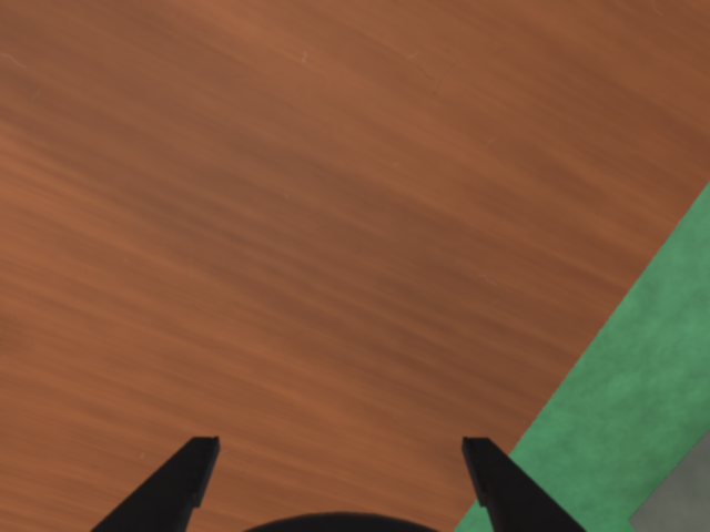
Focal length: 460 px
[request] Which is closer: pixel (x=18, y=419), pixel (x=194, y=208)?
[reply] Pixel (x=194, y=208)
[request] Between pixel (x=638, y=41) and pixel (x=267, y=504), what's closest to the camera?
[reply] Pixel (x=638, y=41)
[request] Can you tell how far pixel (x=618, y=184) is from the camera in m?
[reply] About 0.19 m
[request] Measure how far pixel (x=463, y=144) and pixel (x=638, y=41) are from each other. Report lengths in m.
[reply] About 0.07 m
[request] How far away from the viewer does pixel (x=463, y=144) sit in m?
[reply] About 0.18 m
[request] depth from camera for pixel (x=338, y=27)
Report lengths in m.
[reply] About 0.16 m
